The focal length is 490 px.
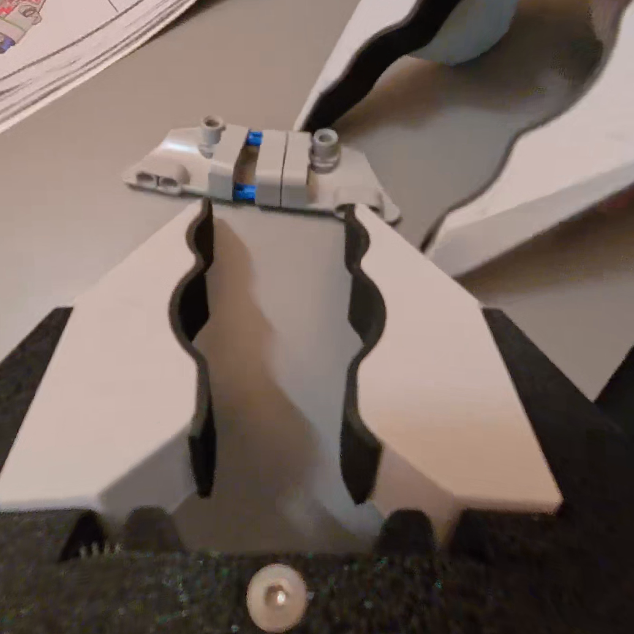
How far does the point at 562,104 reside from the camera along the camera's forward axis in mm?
175

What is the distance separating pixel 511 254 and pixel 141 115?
5.21 inches

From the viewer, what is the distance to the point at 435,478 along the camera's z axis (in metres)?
0.070

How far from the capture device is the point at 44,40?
15.9cm

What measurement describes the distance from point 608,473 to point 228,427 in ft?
0.322

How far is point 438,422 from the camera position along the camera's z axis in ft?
0.252

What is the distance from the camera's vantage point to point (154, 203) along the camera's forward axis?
6.07 inches

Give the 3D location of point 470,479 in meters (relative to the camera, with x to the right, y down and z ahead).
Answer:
(0.020, 0.021, 0.070)

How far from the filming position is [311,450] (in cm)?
14.7

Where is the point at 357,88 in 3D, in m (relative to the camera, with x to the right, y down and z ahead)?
(0.012, -0.071, 0.145)

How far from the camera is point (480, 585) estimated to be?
0.056 meters

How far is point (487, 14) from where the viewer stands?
0.490 feet

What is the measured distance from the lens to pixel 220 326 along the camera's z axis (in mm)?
150

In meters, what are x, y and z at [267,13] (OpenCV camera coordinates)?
(-0.019, -0.114, 0.170)
